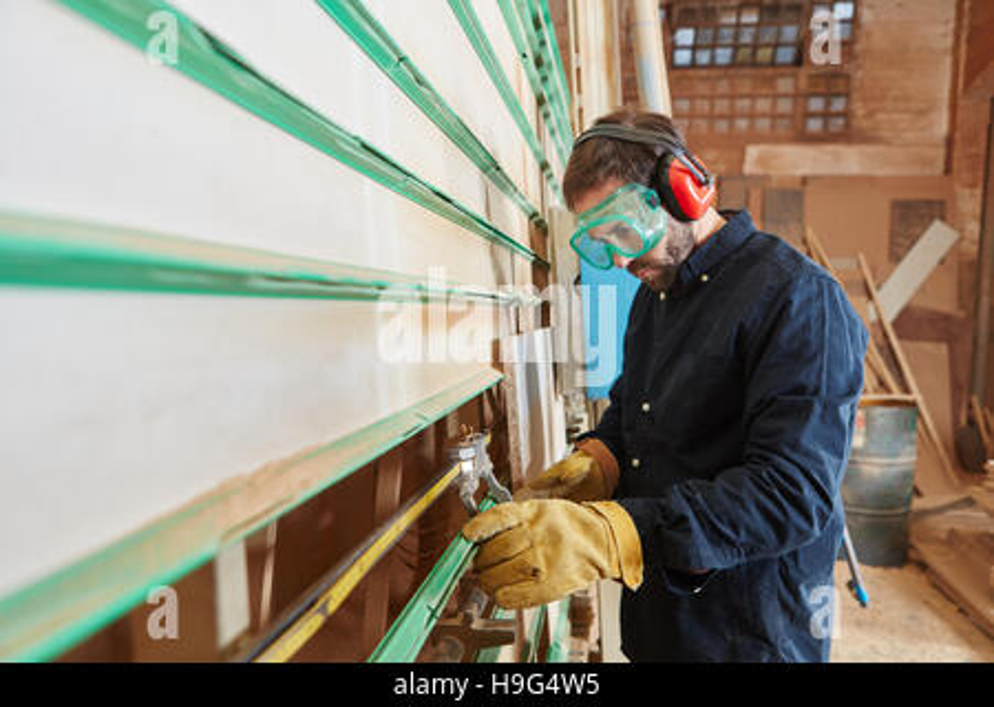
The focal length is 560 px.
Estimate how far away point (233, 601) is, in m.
0.576
